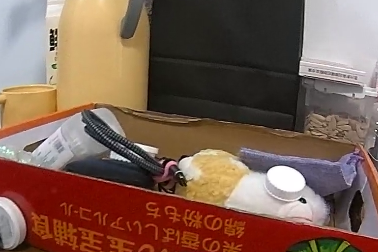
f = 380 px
The true width of the white-capped bottle at (286, 182) is one inch.
Measured from the camera, the red cardboard box at (202, 228) is eight inches away.
The distance from the plush toy at (232, 182) to the red cardboard box at (202, 228) is three inches.
The camera sees the white-capped bottle at (286, 182) at a depth of ten inches.
